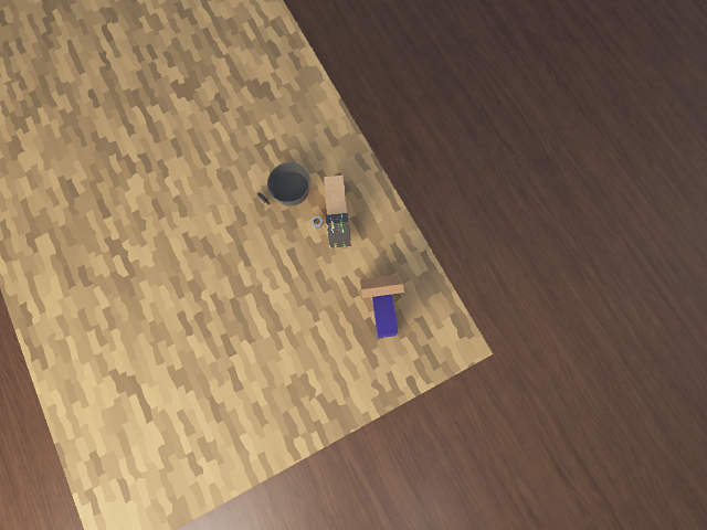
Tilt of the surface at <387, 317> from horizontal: 0 deg
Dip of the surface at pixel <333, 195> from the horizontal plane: 0 deg
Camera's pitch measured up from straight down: 13 deg
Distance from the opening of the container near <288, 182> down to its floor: 3.6 cm
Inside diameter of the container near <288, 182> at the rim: 9.8 cm
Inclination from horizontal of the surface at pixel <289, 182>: 0 deg
